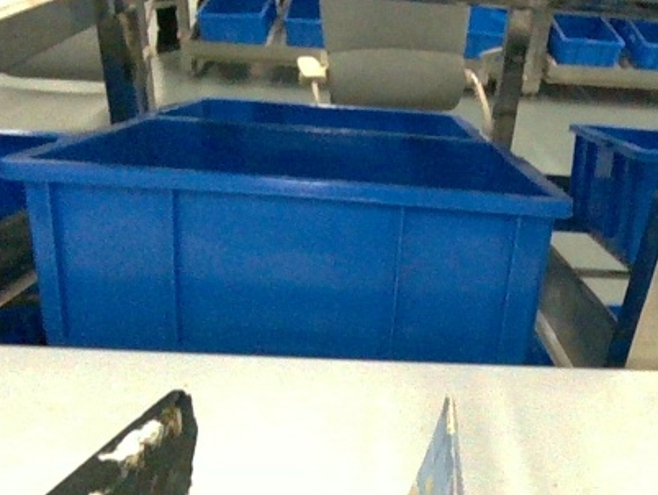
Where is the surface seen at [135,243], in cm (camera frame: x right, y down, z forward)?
(-15.8, -0.3, 57.3)

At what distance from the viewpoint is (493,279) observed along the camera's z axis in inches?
22.16

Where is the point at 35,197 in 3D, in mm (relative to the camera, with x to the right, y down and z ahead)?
(-235, -40, 569)

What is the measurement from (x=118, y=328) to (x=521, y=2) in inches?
27.28

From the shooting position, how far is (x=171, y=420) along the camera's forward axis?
9.3 cm

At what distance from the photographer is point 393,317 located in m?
0.579

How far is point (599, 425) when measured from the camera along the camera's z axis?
1.505ft

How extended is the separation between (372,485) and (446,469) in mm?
187

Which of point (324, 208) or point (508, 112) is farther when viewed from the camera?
point (508, 112)

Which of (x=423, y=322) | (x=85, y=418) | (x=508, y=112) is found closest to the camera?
(x=85, y=418)

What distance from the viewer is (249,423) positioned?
0.467m

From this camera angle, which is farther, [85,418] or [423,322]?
[423,322]

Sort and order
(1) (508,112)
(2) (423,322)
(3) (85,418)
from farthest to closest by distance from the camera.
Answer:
(1) (508,112) → (2) (423,322) → (3) (85,418)

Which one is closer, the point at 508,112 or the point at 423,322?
the point at 423,322

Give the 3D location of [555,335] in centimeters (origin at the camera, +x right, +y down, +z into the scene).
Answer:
(26.0, 10.0, 73.0)

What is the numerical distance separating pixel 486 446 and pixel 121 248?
1.105 ft

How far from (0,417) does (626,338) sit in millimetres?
466

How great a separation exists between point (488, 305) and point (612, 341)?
0.363 feet

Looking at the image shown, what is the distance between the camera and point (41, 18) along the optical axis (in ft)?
3.036

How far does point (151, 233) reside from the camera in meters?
0.567

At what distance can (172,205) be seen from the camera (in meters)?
0.555

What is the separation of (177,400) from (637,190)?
3.028 ft

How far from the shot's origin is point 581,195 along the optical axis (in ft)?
3.685
